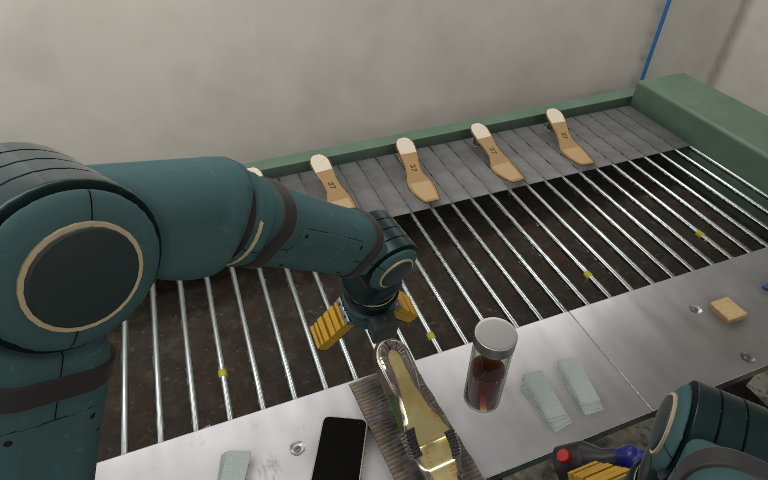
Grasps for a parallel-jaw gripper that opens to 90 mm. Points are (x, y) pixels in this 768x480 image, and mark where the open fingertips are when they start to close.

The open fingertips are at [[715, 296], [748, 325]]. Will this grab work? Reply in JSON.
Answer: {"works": true}

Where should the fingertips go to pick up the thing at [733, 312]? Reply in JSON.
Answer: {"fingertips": [[704, 303], [747, 323]]}

